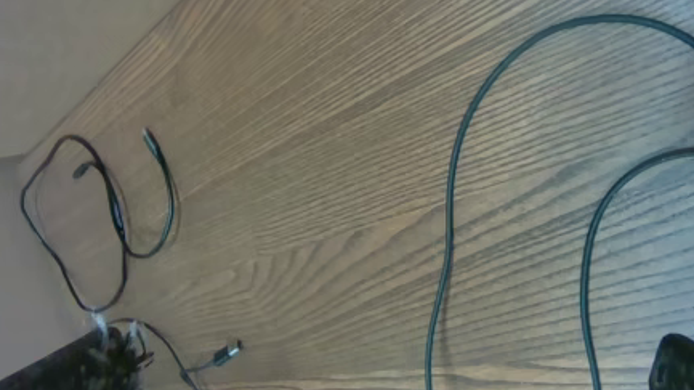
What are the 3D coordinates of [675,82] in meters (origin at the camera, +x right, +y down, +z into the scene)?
(0.170, -0.058, 0.250)

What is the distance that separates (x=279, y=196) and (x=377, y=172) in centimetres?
11.7

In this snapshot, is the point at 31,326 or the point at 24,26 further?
the point at 31,326

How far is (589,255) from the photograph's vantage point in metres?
0.301

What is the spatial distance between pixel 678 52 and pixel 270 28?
0.999 ft

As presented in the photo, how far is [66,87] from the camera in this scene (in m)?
0.625

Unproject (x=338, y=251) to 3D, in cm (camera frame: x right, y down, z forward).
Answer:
(-0.5, 4.7, 44.3)

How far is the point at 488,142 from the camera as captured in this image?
1.078 ft

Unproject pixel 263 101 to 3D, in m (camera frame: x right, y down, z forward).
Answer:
(-0.071, -0.081, 0.458)

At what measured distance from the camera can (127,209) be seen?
0.665 meters

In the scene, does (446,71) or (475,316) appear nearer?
(446,71)

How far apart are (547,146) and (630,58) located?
0.224ft

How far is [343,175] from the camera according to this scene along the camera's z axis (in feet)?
1.372

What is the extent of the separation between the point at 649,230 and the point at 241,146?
1.145 ft

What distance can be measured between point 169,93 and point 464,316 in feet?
1.219

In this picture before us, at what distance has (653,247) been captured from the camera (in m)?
0.278

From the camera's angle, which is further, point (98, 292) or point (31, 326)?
point (31, 326)

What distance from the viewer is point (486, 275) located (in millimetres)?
354

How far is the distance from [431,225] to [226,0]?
26.6 centimetres

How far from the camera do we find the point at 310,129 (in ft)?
1.409

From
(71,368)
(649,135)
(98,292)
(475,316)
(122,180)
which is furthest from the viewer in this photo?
(98,292)

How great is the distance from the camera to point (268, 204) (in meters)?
0.488

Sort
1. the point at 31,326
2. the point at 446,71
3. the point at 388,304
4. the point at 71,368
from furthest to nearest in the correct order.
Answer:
the point at 31,326 → the point at 388,304 → the point at 446,71 → the point at 71,368
